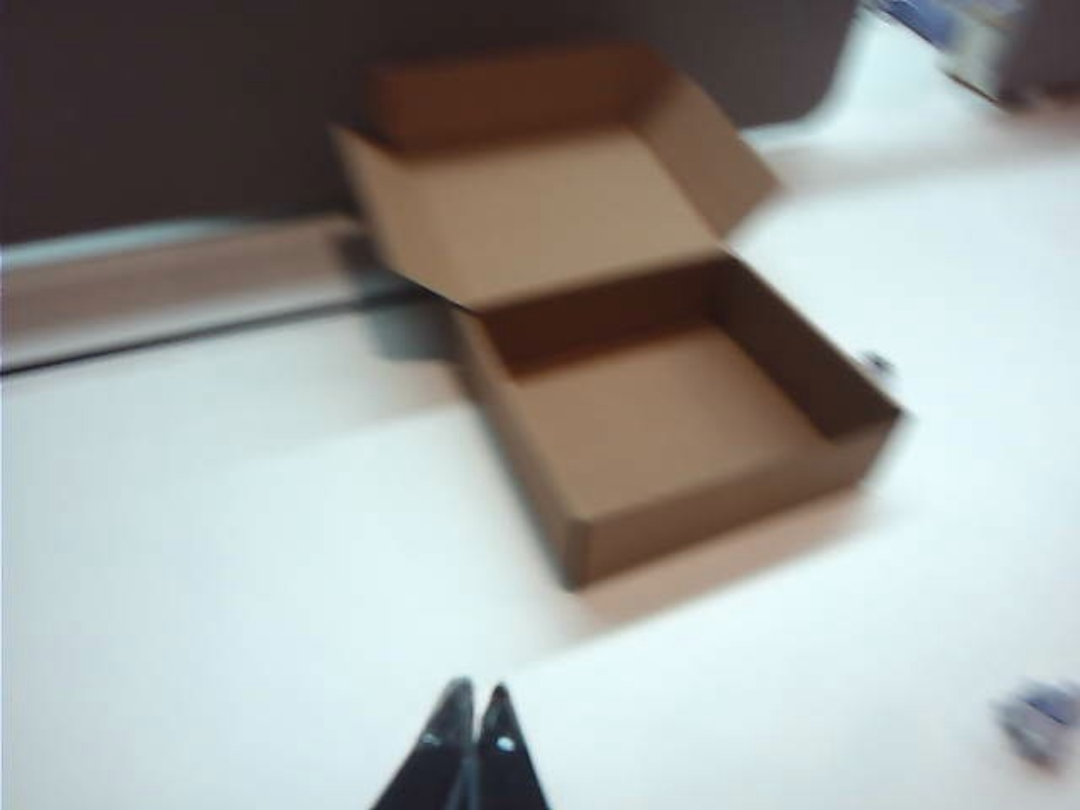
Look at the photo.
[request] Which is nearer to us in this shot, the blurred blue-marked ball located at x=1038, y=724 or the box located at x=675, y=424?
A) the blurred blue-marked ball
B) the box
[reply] A
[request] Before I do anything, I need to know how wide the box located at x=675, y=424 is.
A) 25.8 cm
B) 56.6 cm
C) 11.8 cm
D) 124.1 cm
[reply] A
